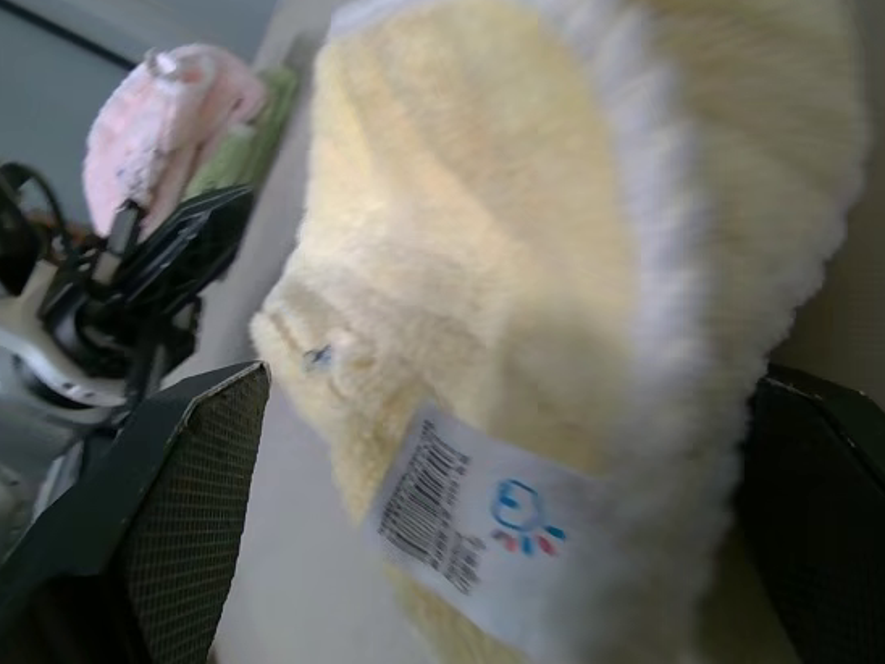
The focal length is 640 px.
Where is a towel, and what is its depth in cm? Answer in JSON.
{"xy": [587, 160], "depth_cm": 7.6}
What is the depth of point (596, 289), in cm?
8.0
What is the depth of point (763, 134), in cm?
7.0
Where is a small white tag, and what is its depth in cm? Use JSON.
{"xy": [475, 516], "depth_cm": 8.6}
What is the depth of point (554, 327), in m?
0.088
